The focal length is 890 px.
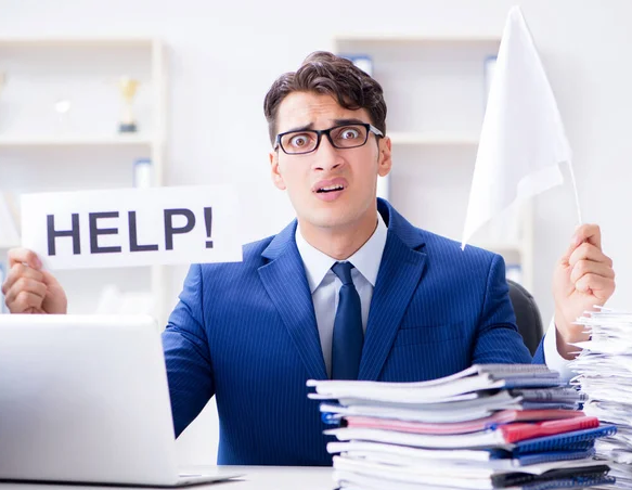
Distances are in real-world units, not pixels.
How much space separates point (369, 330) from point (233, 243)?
1.63ft

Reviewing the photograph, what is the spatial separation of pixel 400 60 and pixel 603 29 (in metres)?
0.92

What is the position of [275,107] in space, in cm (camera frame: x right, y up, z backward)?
(-9, 32, -208)

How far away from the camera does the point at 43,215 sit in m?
1.53

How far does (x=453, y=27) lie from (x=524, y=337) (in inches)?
86.6

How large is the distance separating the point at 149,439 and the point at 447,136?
110 inches

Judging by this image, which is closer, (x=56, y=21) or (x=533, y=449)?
(x=533, y=449)

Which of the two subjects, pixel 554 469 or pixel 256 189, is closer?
pixel 554 469

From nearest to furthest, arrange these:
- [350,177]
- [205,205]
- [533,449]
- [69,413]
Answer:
[533,449] → [69,413] → [205,205] → [350,177]

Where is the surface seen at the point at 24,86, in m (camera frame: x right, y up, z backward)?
(-1.36, 0.74, -4.12)

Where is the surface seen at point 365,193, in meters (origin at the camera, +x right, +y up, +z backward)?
(0.11, 0.12, -2.01)

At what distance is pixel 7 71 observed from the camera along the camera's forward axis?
4.12 metres

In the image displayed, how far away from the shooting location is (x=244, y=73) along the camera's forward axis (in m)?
4.10

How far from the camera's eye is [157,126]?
394 centimetres

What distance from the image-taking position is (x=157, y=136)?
3890 millimetres

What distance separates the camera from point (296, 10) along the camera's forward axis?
4.10 m

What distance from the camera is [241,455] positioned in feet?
6.47

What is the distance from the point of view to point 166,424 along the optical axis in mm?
1248

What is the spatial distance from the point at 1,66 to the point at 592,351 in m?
3.50

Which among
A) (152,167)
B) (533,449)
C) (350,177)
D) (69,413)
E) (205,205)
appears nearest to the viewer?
(533,449)

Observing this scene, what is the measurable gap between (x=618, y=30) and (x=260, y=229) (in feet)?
6.10

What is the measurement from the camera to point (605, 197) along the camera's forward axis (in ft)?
13.1

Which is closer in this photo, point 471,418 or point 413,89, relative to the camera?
point 471,418
